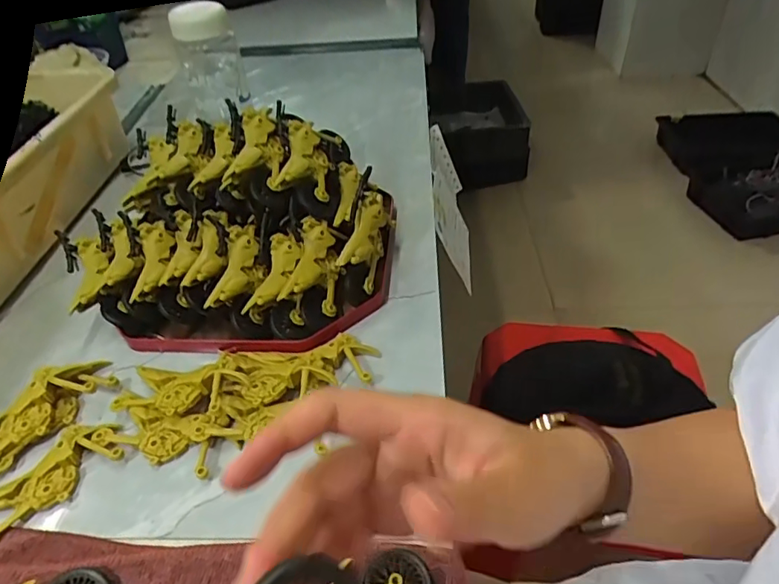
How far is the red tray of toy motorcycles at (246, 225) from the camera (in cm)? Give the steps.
Endpoints: (58, 233), (393, 233)
Actual span ≈ 29.1 cm
Apparent span = 393 - 58 = 335 px
Focal length ≈ 550 px
Distance from the camera = focal length * actual span / apparent span = 550 * 29.1 / 335 = 47.8 cm
